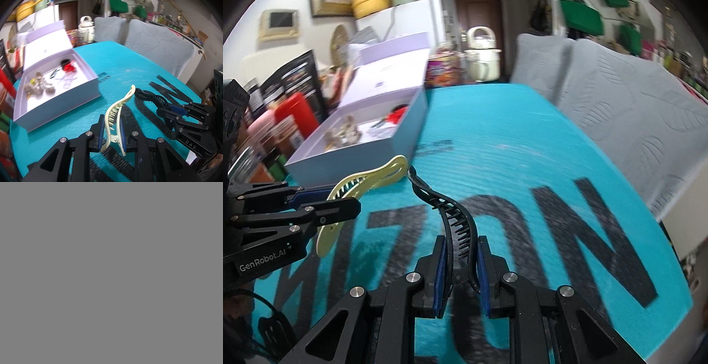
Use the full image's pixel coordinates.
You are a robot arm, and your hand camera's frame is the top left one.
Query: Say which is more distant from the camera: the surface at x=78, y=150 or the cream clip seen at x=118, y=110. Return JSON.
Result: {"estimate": "cream clip seen at x=118, y=110"}
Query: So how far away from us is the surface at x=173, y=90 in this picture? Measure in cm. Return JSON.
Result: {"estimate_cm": 23.8}
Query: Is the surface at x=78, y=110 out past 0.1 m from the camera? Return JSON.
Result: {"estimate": true}
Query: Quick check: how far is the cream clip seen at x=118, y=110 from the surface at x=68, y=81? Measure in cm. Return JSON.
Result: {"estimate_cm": 18.7}
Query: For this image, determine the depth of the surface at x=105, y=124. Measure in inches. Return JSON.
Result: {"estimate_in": 4.1}
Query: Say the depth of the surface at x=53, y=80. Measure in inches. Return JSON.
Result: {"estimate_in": 9.0}
